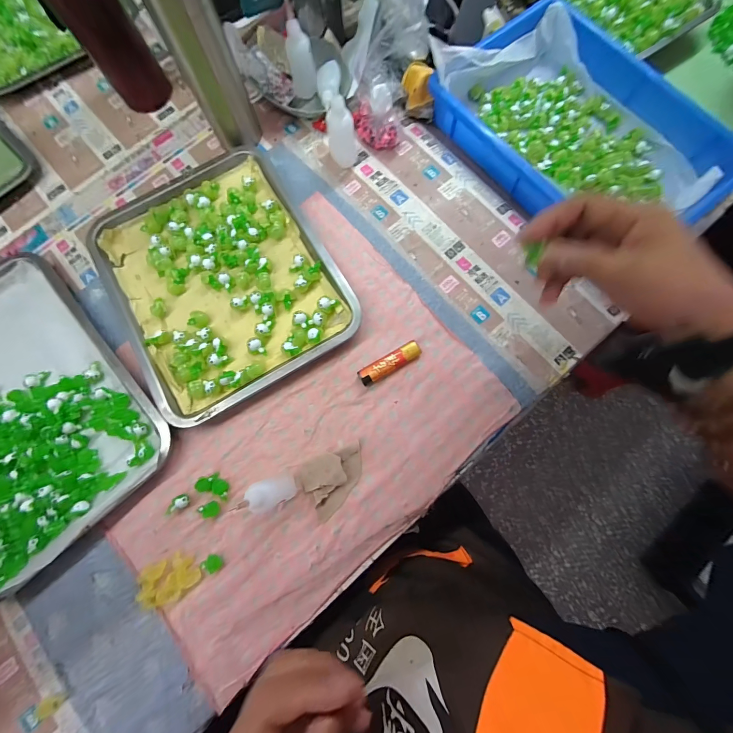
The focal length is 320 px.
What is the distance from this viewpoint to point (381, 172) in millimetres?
448

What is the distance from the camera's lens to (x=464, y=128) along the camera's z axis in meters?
0.438

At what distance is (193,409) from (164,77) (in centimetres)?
48.3

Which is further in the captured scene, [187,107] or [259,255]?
[187,107]

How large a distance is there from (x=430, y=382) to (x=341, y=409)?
0.111 m

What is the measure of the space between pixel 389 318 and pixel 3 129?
63.4 cm

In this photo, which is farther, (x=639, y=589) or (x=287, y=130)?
(x=639, y=589)

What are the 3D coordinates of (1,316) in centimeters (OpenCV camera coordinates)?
(-48.4, -6.6, 42.8)

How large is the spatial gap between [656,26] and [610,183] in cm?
23.7

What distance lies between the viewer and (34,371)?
1.325 feet

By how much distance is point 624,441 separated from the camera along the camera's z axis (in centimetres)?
104.0

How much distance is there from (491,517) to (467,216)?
938mm

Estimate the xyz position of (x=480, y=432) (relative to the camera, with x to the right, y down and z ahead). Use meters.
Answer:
(0.132, 0.077, 0.375)

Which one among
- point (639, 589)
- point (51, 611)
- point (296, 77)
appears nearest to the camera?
point (51, 611)

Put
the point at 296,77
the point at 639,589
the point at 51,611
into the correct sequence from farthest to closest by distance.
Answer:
1. the point at 639,589
2. the point at 296,77
3. the point at 51,611

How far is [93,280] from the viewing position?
43.5 cm

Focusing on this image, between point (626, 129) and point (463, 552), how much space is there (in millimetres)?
638

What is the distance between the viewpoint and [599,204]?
0.788 feet

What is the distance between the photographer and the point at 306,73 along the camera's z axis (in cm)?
44.8

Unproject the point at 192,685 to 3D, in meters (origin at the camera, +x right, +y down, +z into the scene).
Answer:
(-0.180, 0.330, 0.334)

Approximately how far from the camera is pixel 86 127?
478 mm

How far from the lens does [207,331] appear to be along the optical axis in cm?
39.5

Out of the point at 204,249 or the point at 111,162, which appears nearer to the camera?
the point at 204,249
